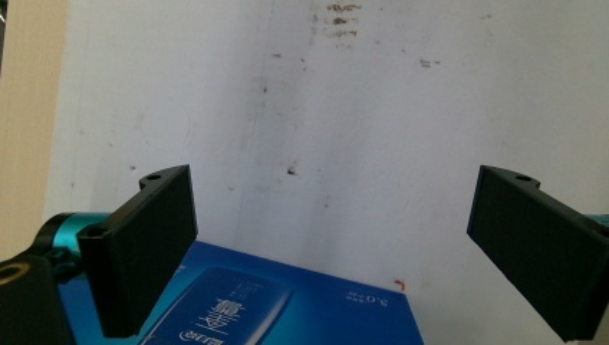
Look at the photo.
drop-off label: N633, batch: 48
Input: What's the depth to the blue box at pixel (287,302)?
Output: Approx. 21.4 centimetres
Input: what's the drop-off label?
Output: N633
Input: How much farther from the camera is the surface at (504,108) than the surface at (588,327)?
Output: Approx. 19.0 centimetres
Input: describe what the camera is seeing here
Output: Two black gripper fingers are over a scuffed white surface, with a blue printed box with white lettering partly in view at the bottom.
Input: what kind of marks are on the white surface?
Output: small dark specks and smudges
